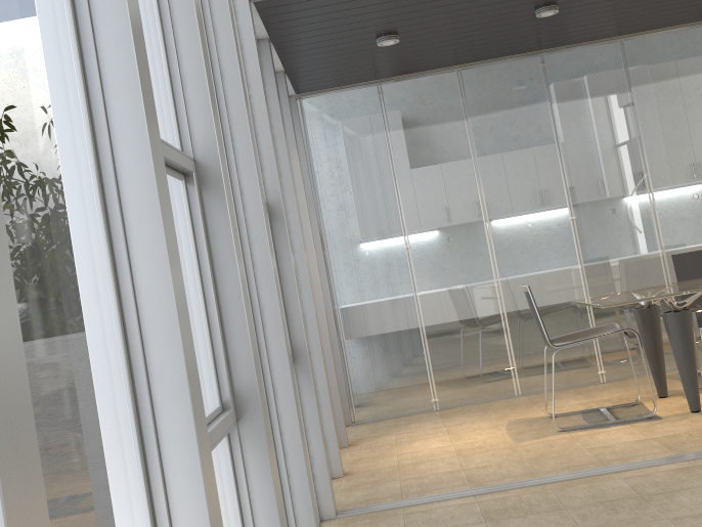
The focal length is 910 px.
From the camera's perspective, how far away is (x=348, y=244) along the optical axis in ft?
24.1

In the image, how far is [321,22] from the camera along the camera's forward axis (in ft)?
17.6

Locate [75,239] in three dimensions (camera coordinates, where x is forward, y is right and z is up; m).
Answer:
(1.64, -0.50, 0.04)

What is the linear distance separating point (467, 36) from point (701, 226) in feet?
8.31

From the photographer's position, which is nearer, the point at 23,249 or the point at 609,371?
the point at 23,249

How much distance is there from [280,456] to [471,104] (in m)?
4.41

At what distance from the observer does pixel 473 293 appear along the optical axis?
24.0 feet

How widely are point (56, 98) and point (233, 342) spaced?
1238mm

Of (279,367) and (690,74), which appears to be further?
(690,74)

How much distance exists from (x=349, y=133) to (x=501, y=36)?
1498 millimetres

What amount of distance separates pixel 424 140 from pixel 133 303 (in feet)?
18.6

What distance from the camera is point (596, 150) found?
728cm

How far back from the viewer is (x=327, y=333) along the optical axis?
641 cm

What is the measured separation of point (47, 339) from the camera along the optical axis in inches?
56.4

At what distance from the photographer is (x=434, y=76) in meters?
7.34

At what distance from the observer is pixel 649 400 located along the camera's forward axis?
622 centimetres

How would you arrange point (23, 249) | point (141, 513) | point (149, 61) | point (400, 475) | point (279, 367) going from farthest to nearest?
point (400, 475)
point (279, 367)
point (149, 61)
point (141, 513)
point (23, 249)

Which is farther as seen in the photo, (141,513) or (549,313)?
(549,313)

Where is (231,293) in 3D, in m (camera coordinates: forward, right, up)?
(2.76, -0.36, -0.09)

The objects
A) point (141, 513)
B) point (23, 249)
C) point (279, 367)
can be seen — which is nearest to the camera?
point (23, 249)

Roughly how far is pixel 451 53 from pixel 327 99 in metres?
1.13

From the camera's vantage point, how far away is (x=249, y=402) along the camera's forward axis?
109 inches

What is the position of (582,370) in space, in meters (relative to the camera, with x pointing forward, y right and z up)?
(7.26, 1.83, -0.85)
